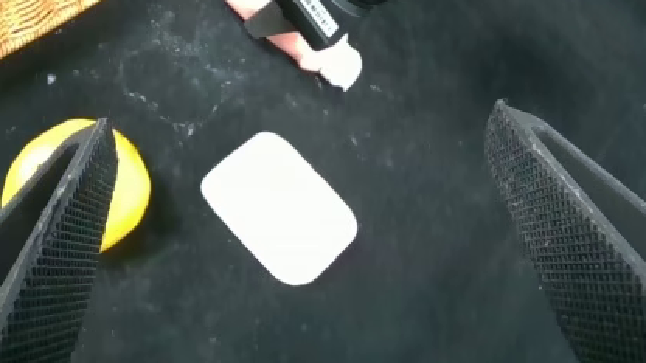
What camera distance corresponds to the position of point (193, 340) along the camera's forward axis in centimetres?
26.8

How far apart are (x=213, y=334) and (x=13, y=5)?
0.215m

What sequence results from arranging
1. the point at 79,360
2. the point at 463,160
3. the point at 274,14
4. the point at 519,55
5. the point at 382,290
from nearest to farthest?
1. the point at 79,360
2. the point at 274,14
3. the point at 382,290
4. the point at 463,160
5. the point at 519,55

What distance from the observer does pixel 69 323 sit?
0.288ft

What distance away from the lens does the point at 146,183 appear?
0.251 m

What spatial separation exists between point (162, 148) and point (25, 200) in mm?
220

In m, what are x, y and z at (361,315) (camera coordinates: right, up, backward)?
(0.021, -0.079, -0.308)

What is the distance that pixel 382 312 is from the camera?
1.028 ft

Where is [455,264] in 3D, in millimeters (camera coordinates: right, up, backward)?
(85, -53, -343)

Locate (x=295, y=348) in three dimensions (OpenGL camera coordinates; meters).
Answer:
(-0.016, -0.093, -0.287)

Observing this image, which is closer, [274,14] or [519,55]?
[274,14]

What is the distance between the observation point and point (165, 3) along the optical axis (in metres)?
0.335

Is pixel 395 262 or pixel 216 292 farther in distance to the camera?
pixel 395 262

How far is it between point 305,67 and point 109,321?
204 mm

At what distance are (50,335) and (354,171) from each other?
10.64 inches

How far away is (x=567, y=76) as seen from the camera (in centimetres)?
44.8

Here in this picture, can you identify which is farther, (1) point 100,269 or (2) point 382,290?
(2) point 382,290

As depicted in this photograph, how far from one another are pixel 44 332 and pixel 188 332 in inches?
7.91

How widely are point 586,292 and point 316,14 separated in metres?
0.218

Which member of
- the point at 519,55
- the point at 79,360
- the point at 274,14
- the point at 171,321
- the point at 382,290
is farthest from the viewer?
the point at 519,55

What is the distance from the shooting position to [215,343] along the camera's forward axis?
0.891 ft

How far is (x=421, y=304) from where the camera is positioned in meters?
0.324

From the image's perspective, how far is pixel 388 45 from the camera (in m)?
0.392
